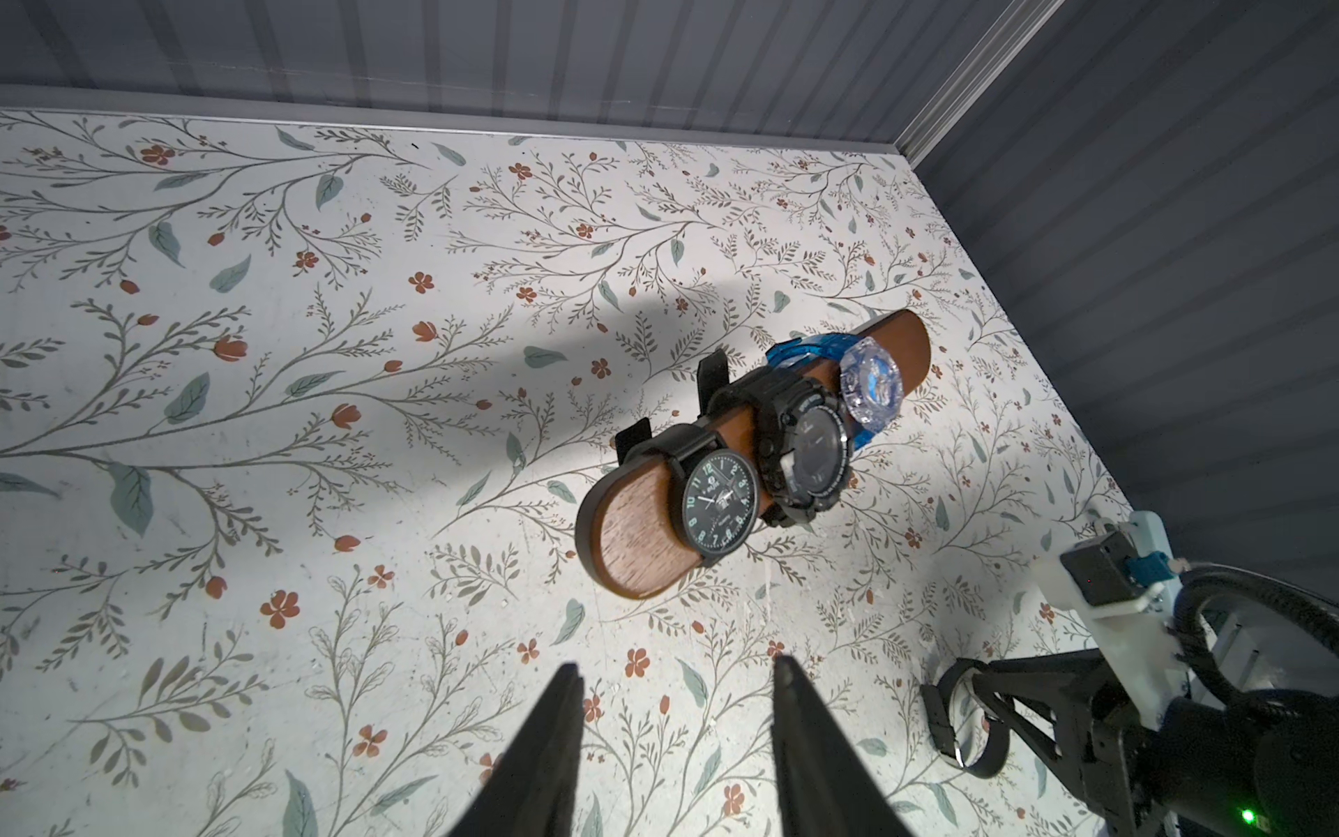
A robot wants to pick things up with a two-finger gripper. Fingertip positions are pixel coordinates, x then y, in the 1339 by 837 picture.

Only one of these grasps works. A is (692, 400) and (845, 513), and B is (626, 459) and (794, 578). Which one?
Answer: A

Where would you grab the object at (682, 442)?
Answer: [[691, 392], [829, 542]]

